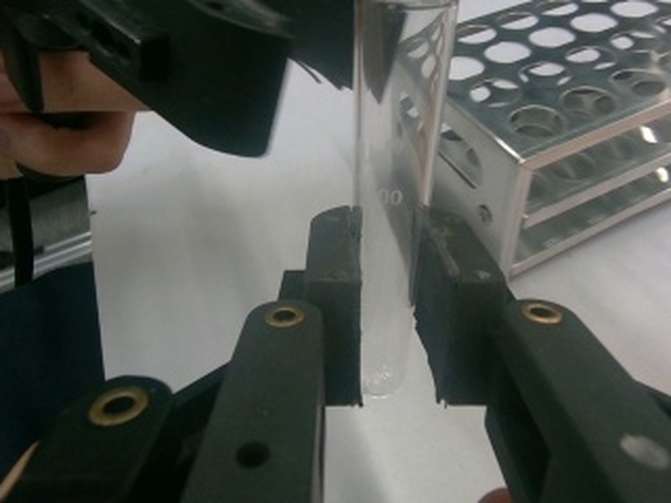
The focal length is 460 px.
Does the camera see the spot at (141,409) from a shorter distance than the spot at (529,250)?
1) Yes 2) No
1
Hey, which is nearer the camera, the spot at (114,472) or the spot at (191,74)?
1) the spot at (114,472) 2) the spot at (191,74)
1
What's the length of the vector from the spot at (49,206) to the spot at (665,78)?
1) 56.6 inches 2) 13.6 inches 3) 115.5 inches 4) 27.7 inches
1
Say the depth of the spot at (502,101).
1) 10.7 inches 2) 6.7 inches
2
